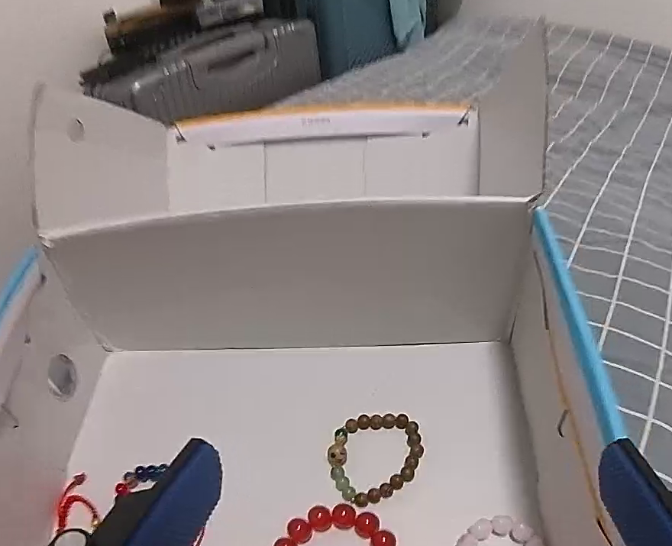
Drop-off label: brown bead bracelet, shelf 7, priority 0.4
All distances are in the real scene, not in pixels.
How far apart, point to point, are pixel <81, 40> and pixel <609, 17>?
approximately 1194 mm

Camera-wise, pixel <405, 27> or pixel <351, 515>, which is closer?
pixel <351, 515>

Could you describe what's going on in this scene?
An open cardboard box holds several beaded bracelets, and two dark blue gripper fingers reach in at the lower edges. Behind it there is a grey ribbed suitcase and a grey fabric surface with a white grid pattern.

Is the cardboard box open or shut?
The cardboard box is open, with its lid flipped back.

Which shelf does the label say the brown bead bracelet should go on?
The label says it should go on shelf 7.

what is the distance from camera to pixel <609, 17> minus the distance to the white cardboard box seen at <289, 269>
approximately 608 mm

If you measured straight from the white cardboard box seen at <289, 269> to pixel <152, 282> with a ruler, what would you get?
approximately 101 mm

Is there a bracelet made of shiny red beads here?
Yes, there is one with shiny red beads near the bottom of the photo.

